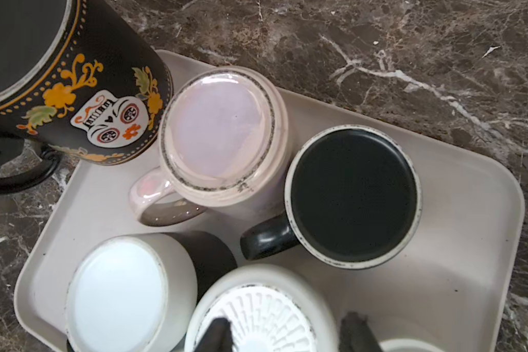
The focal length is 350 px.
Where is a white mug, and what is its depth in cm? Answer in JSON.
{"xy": [223, 144], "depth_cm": 20.3}
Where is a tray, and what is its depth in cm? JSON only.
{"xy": [439, 286], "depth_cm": 26.3}
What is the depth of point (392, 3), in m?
0.35
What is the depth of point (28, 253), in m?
0.34
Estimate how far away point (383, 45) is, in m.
0.34
